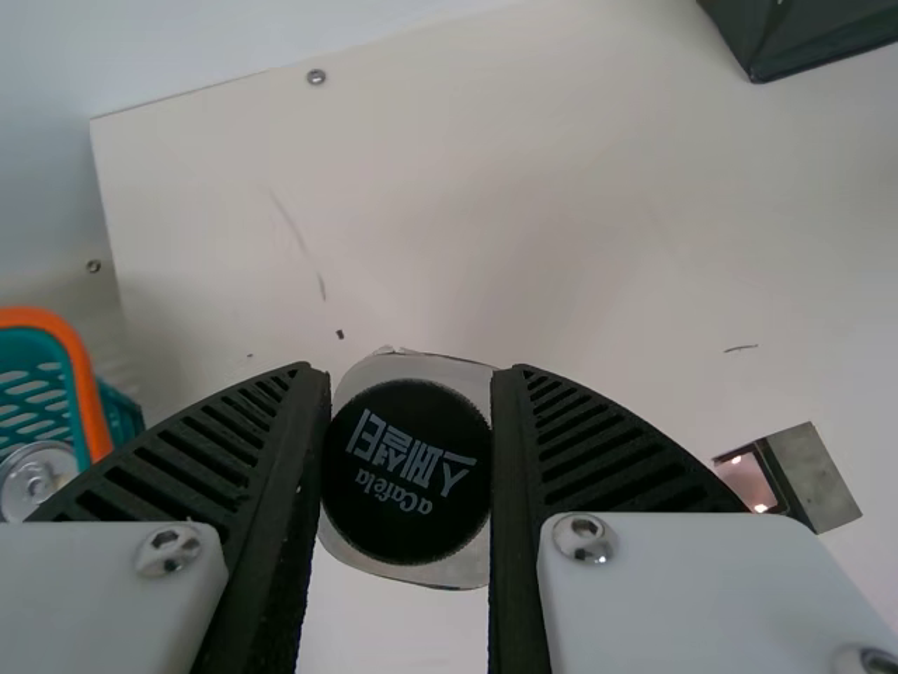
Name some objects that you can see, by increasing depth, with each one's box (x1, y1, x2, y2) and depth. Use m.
- silver metal can: [0, 441, 79, 522]; 0.307 m
- small metallic square object: [714, 423, 862, 534]; 0.325 m
- teal plastic basket: [0, 327, 145, 470]; 0.370 m
- dark green box: [699, 0, 898, 83]; 0.394 m

